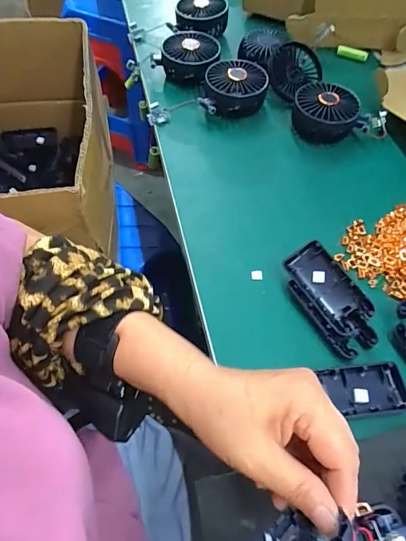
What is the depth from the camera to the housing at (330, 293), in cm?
37.7
